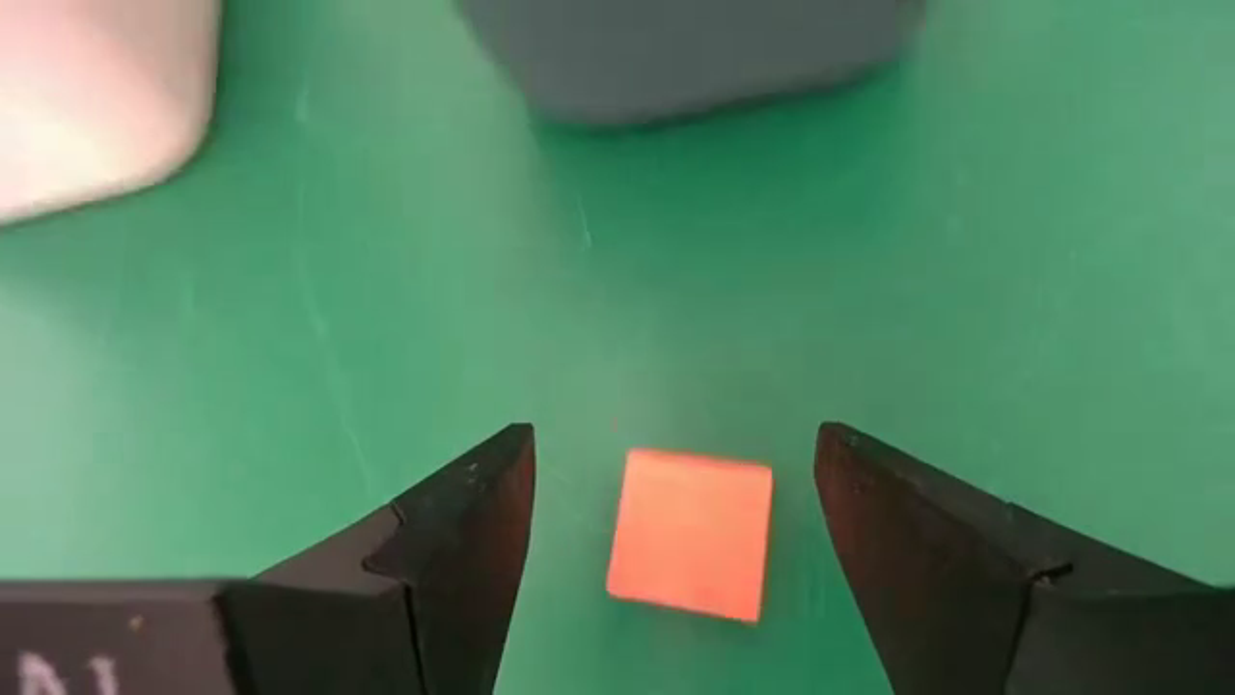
0.054 m wide hole, the small red cube pass or not
Answer: Yes
From where this photo was taken, how far away is the small red cube?
Answer: 0.121 m
